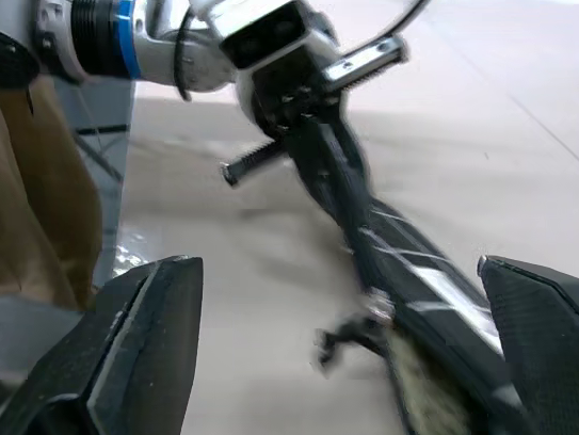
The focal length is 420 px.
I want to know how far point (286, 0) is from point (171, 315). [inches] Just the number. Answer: 7
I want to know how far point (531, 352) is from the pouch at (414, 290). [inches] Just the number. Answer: 4
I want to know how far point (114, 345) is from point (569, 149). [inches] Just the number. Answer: 17
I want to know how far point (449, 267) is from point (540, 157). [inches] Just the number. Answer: 9
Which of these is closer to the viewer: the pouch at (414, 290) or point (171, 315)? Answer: point (171, 315)
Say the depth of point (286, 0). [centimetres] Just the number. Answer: 20
